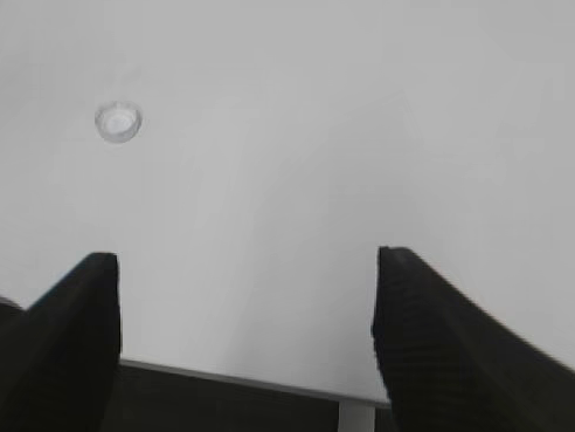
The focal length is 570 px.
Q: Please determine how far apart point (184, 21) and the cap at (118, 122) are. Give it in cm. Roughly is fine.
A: 10 cm
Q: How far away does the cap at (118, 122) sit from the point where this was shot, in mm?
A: 390 mm
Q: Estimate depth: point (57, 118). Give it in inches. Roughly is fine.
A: 15 in
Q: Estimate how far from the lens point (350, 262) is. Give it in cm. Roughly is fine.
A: 36 cm
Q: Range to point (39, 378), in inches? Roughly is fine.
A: 3 in
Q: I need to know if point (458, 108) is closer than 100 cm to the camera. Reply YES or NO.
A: YES
